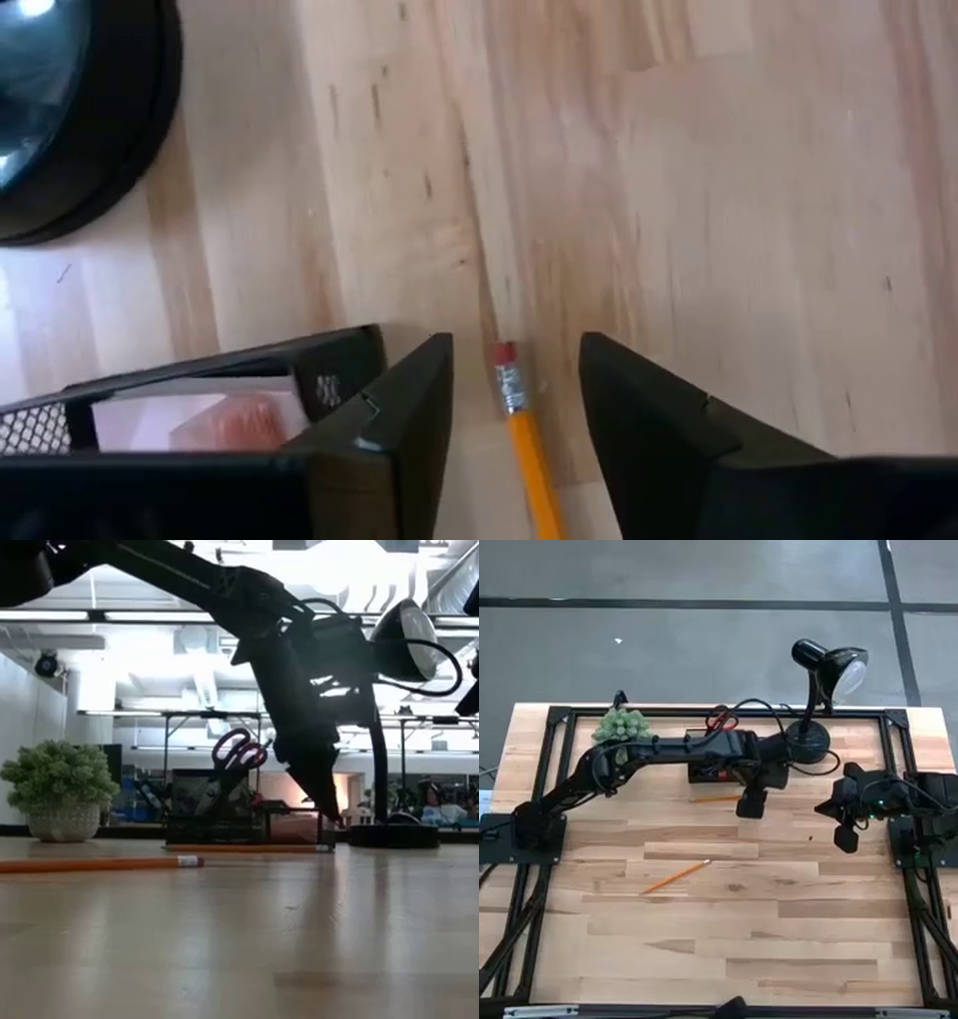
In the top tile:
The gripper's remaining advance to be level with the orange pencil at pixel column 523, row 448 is 1.6cm.
